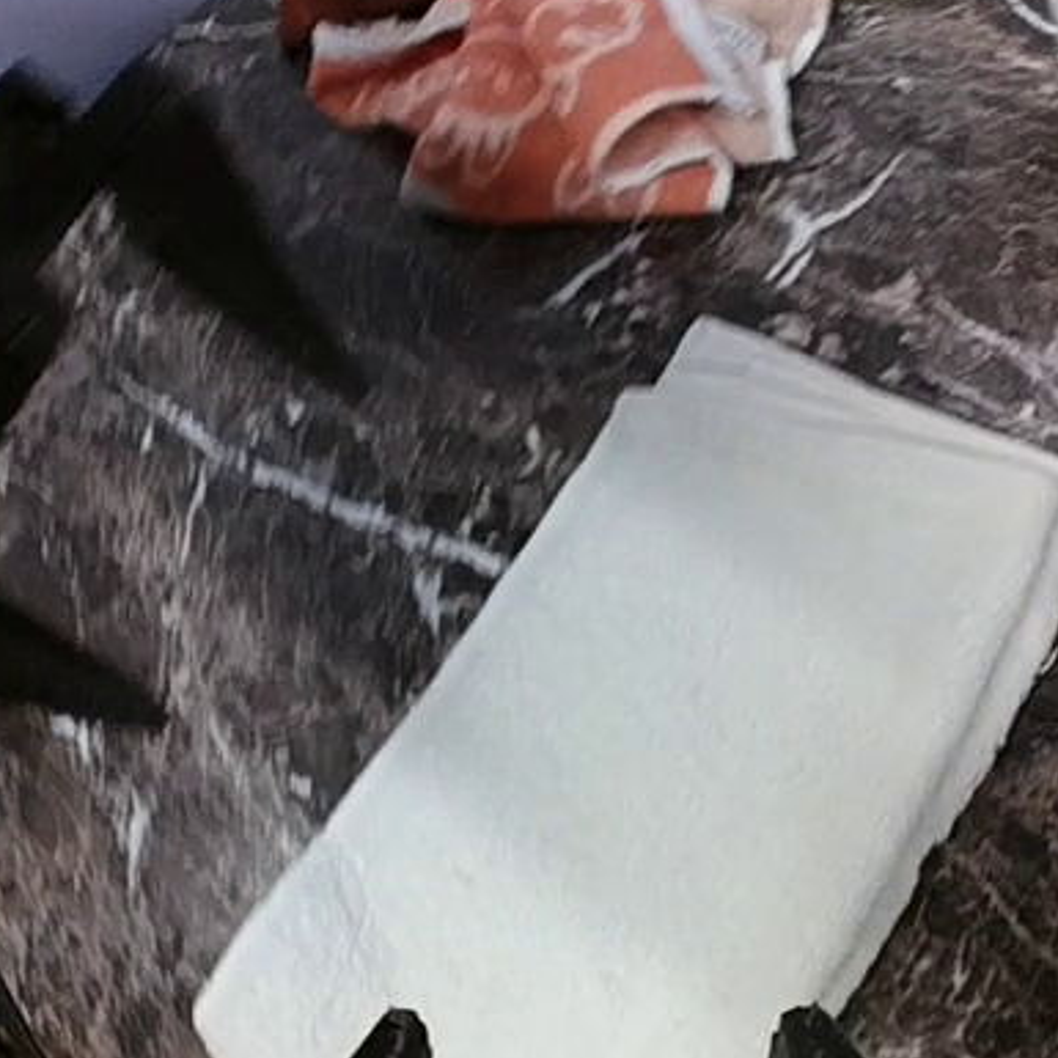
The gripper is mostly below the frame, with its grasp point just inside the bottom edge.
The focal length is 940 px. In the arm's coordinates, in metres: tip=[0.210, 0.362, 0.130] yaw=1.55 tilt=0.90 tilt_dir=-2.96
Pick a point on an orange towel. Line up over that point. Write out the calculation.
Orange towel: pixel (614, 59)
Where the gripper would land: (727, 1017)
Offset right in the picture ≈ -0.011 m
Offset up in the picture ≈ 0.264 m
Picture right, in the arm's axes = (cos(yaw), sin(yaw)) = (cos(1.55), sin(1.55)) = (0.021, 1.000)
Picture up, in the arm's axes = (-sin(yaw), cos(yaw)) = (-1.000, 0.021)
Move = offset right × picture right + offset up × picture up = -0.011 × (0.021, 1.000) + 0.264 × (-1.000, 0.021) = (-0.264, -0.005) m
New position = tip + move = (0.210, 0.362) + (-0.264, -0.005) = (-0.054, 0.357) m
Distance to move = √((-0.264)² + (-0.005)²) = 0.264 m
Already lined up (within 0.02 m)? 0.264 ≥ 0.02, so no
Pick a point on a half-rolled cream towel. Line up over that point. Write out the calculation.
Half-rolled cream towel: pixel (644, 828)
Where the gripper would land: (727, 1017)
Offset right in the picture ≈ -0.018 m
Offset up in the picture ≈ 0.044 m
Picture right, in the arm's axes = (cos(yaw), sin(yaw)) = (cos(1.55), sin(1.55)) = (0.021, 1.000)
Picture up, in the arm's axes = (-sin(yaw), cos(yaw)) = (-1.000, 0.021)
Move = offset right × picture right + offset up × picture up = -0.018 × (0.021, 1.000) + 0.044 × (-1.000, 0.021) = (-0.044, -0.017) m
New position = tip + move = (0.210, 0.362) + (-0.044, -0.017) = (0.166, 0.345) m
Distance to move = √((-0.044)² + (-0.017)²) = 0.047 m
Already lined up (within 0.02 m)? 0.047 ≥ 0.02, so no
